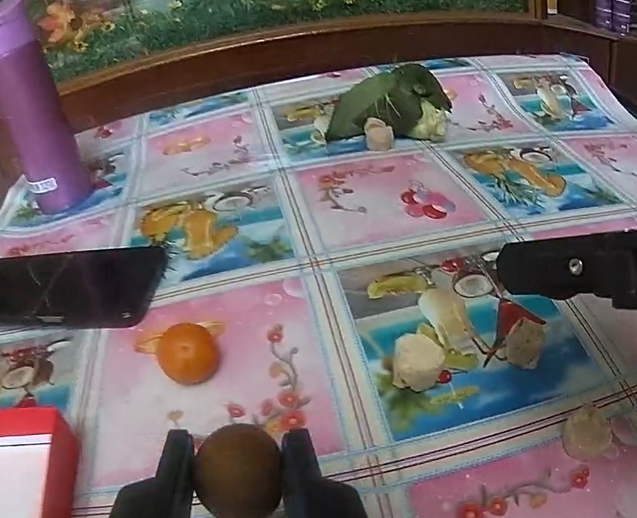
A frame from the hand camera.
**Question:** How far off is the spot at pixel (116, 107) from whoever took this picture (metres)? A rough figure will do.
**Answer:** 1.17 metres

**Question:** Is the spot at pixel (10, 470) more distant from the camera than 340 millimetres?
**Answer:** no

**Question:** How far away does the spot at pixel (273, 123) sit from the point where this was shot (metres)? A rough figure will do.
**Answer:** 0.51 metres

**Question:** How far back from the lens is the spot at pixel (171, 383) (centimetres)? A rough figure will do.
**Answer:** 24 centimetres

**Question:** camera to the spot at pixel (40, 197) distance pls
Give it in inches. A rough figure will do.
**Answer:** 17 inches

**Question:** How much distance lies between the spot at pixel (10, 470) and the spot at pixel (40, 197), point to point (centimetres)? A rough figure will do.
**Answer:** 31 centimetres

